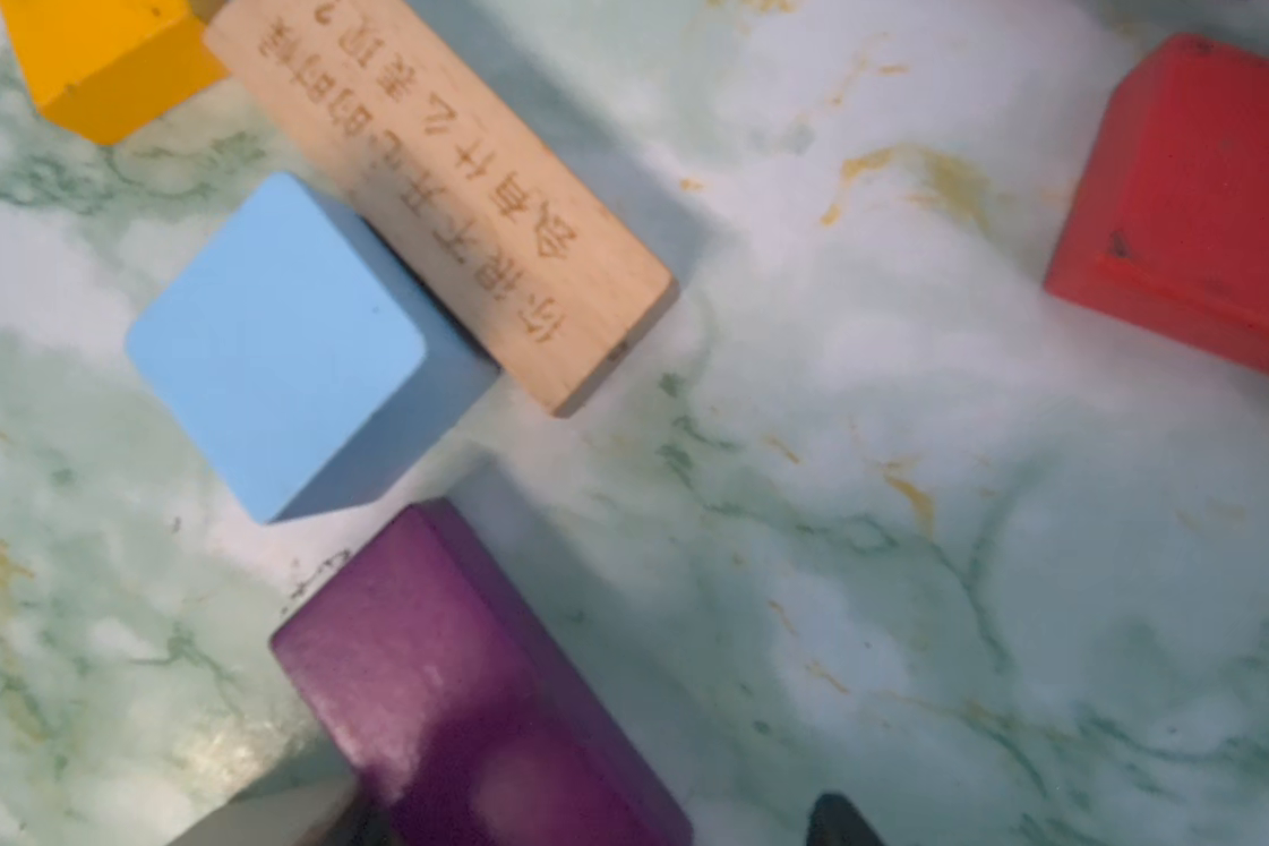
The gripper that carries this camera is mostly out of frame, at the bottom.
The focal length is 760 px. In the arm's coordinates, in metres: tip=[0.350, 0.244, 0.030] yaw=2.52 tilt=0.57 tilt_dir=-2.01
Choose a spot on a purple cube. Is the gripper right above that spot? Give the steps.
Purple cube: at (538, 820)
Spot straight below the gripper: (587, 816)
Gap right in the image ≈ -0.007 m
Gap up in the image ≈ 0.000 m
Image right, in the arm's axes = (cos(yaw), sin(yaw)) = (cos(2.52), sin(2.52)) = (-0.813, 0.582)
Image up, in the arm's axes = (-sin(yaw), cos(yaw)) = (-0.582, -0.813)
Move = gap right * image right + gap up * image up = -0.007 * (-0.813, 0.582) + 0.000 * (-0.582, -0.813) = (0.006, -0.004) m
New position = tip + move = (0.350, 0.244) + (0.006, -0.004) = (0.356, 0.240) m
Length of the move = sqrt(0.006^2 + (-0.004)^2) = 0.007 m
Lined up (within 0.02 m)? 0.007 < 0.02, so yes
